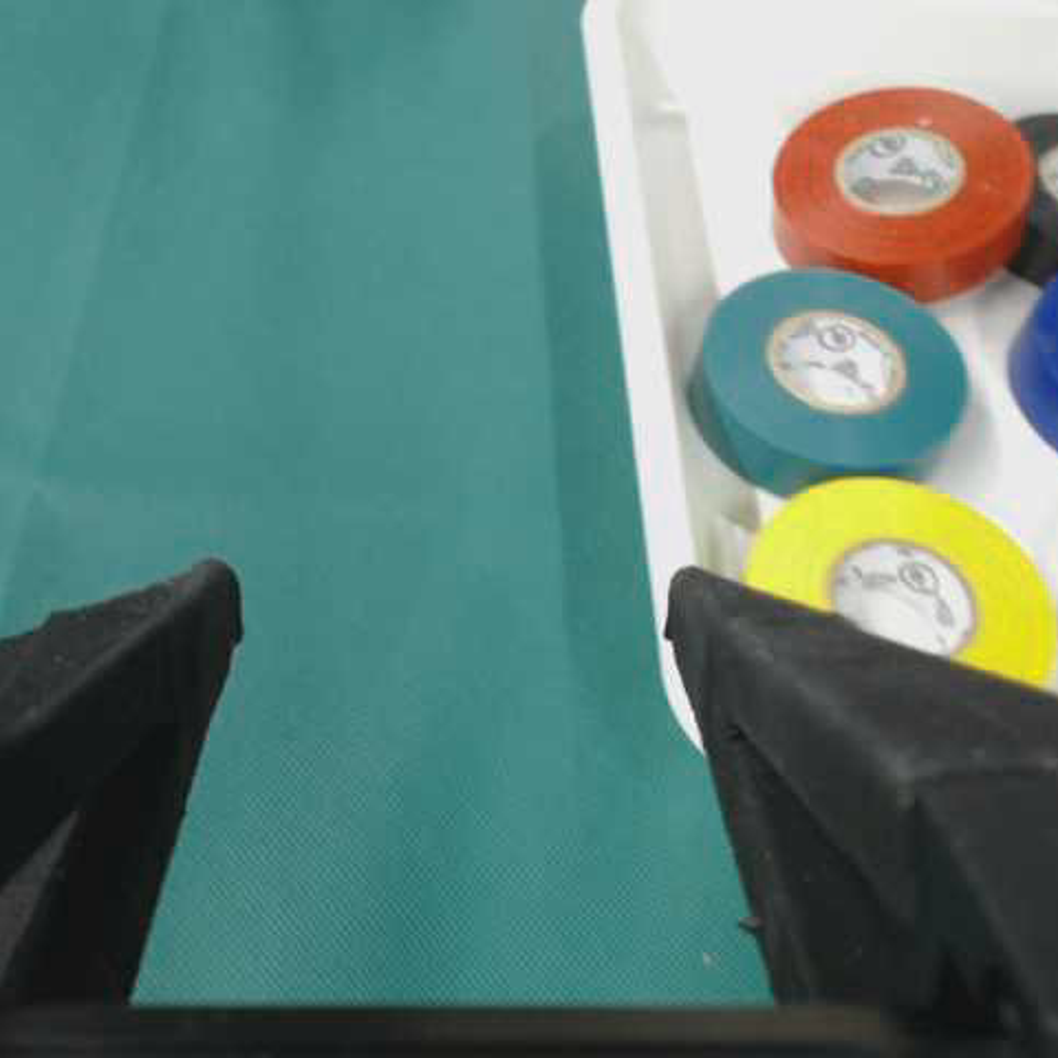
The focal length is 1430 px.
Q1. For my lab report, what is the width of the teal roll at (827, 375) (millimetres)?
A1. Around 74 mm.

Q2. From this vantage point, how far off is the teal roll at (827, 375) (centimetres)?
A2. Around 38.4 cm.

